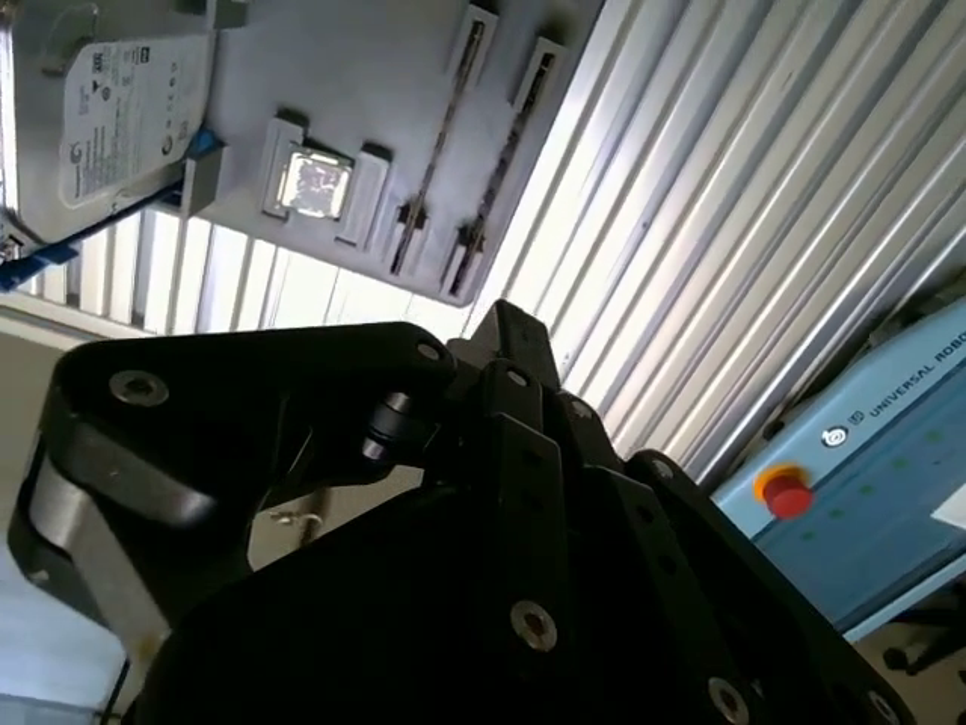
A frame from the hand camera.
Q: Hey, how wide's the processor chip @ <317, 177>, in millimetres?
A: 34 mm
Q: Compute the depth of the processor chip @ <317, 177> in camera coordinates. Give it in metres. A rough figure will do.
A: 0.33 m
